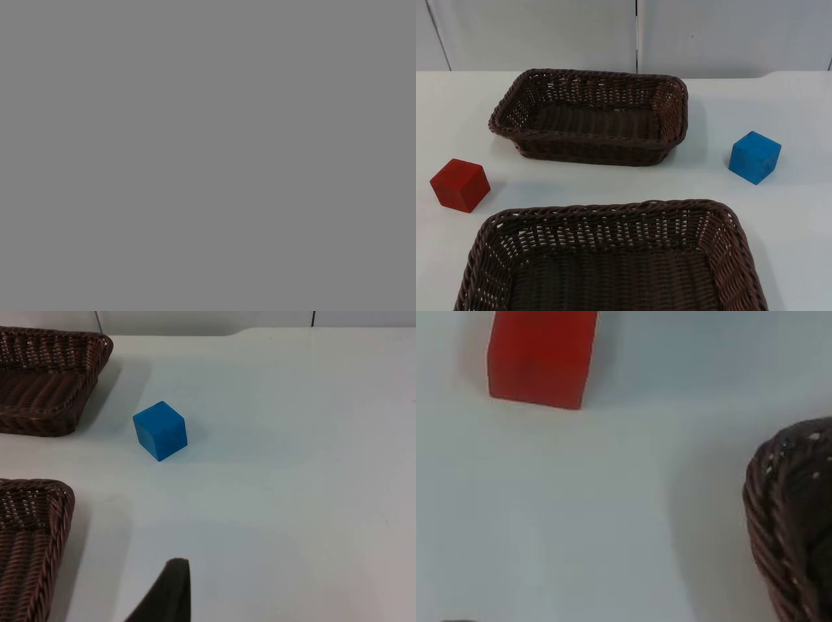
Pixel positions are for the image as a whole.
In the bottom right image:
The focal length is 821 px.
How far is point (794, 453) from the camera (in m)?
0.350
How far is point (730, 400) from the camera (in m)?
0.428
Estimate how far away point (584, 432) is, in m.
0.422
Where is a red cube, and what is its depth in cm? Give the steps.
Location: (541, 337)
Opposite edges: (491, 331), (592, 346)
Size in the image = √((592 - 491)² + (346 - 331)²) = 102 px
Physical size ≈ 4.8 cm
Depth = focal length · physical size / size in the image = 821 · 4.8 / 102 = 38.6 cm
